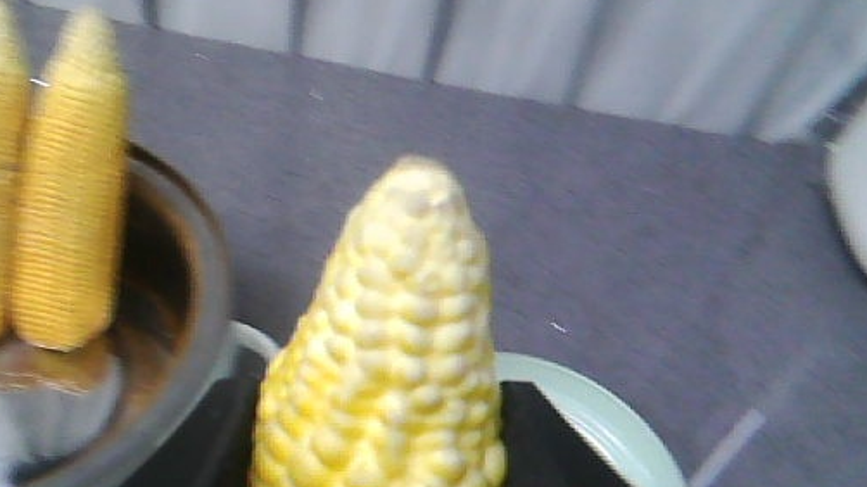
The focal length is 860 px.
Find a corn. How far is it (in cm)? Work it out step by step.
Location: (73, 163)
Edge pixels: (59, 349), (89, 10)
Size in the image = √((89 − 59)² + (349 − 10)²) = 340 px
Physical size ≈ 17.4 cm
Depth = focal length × physical size / size in the image = 860 × 17.4 / 340 = 44.0 cm
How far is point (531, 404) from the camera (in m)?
0.108
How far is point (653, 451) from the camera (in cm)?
49.6
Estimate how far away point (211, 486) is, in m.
0.088
